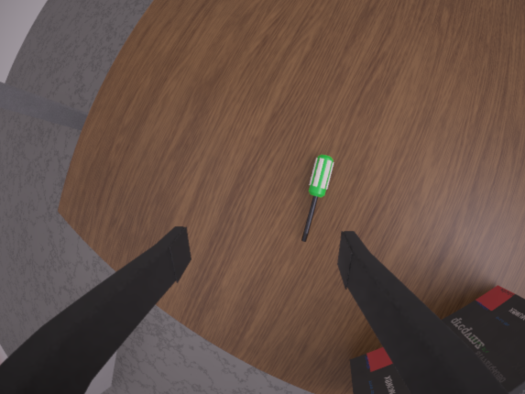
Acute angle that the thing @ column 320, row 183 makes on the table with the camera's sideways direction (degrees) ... 75°
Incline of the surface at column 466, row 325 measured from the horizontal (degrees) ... 90°
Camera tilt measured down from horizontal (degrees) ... 76°
